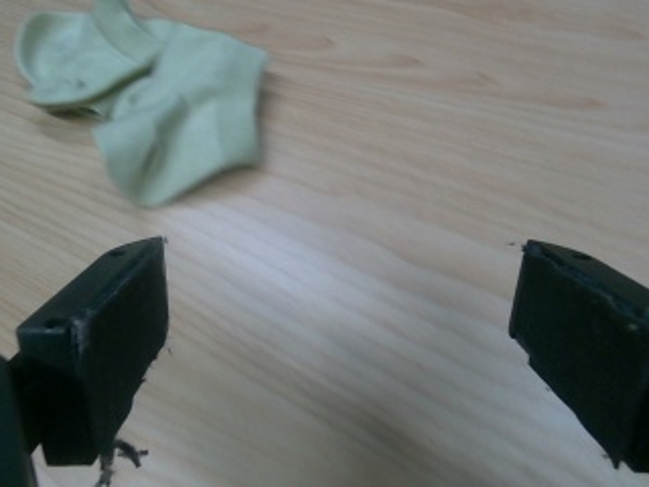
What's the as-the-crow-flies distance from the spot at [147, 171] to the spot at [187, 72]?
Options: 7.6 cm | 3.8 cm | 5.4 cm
5.4 cm
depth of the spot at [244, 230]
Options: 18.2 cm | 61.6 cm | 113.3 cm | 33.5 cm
18.2 cm
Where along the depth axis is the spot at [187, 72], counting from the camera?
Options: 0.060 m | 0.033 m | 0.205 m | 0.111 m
0.205 m
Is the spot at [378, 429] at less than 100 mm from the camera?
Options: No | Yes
No
